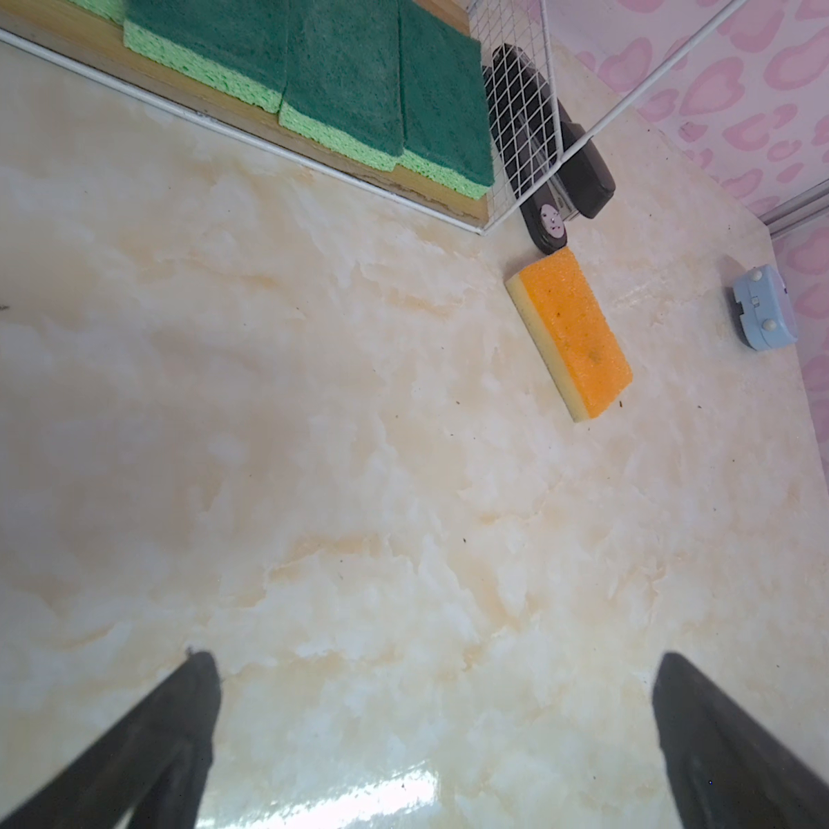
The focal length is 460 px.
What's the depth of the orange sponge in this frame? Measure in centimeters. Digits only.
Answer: 34.6
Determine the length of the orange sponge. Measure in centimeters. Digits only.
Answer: 11.6
